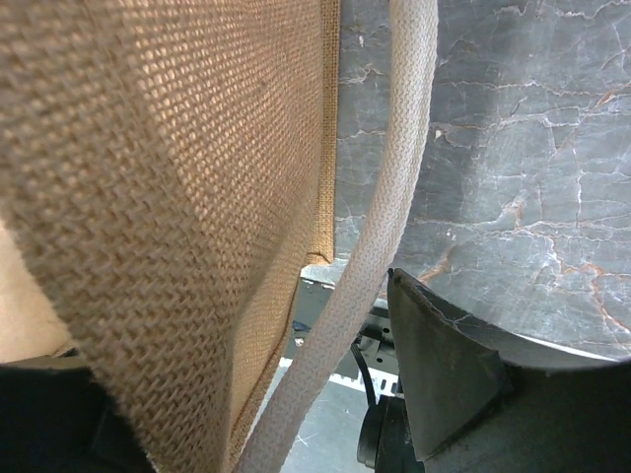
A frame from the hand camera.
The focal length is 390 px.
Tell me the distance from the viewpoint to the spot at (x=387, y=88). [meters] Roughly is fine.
0.25 m
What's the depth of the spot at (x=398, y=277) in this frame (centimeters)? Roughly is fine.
13 cm
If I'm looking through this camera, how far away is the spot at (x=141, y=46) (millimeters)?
60 mm
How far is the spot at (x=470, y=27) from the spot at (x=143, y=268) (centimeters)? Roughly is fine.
24 cm
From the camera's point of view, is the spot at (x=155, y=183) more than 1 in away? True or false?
true
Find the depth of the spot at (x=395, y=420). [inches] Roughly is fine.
10 in
